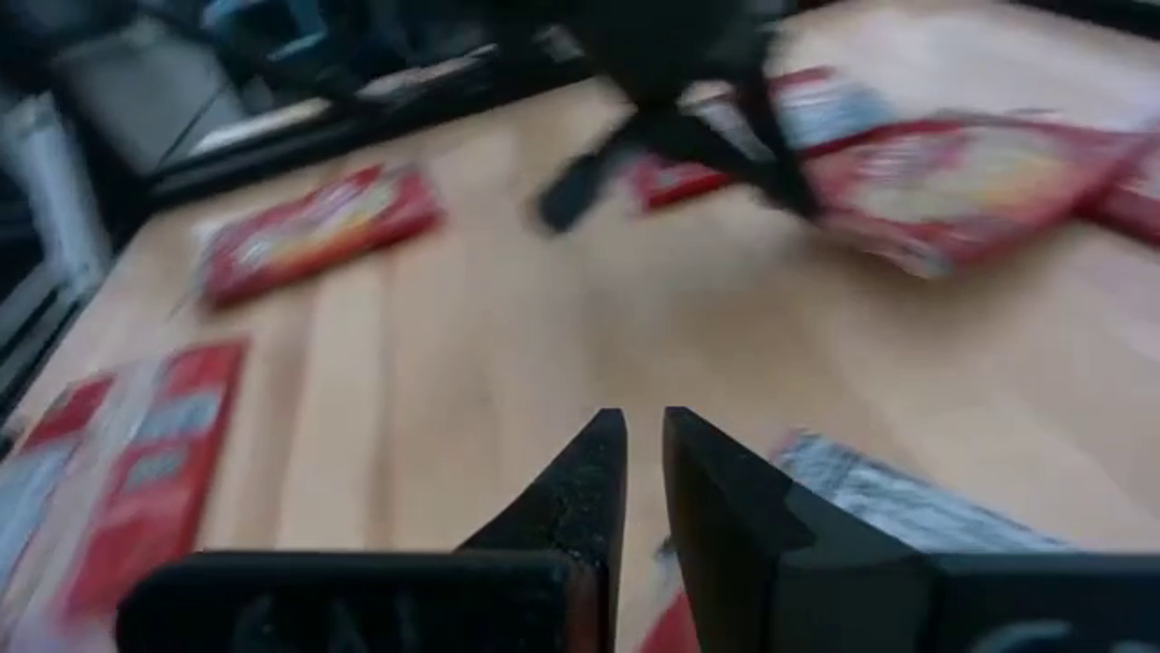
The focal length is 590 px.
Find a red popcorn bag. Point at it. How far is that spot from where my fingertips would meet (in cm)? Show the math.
Where the fingertips would meet: at (638, 430), depth ≈ 10.9 cm
Red popcorn bag: at (372, 209), depth ≈ 38.2 cm
Forward = object depth − fingertip depth = 38.2 − 10.9 = 27.3 cm
Right of the fingertips ≈ -14.6 cm
Down from the fingertips ≈ -9.7 cm
Distance = √(forward² + right² + down²) = √(27.3² + (-14.6)² + (-9.7)²) = 32.4 cm
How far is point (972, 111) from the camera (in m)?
0.33
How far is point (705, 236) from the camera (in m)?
0.30
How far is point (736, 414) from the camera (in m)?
0.22
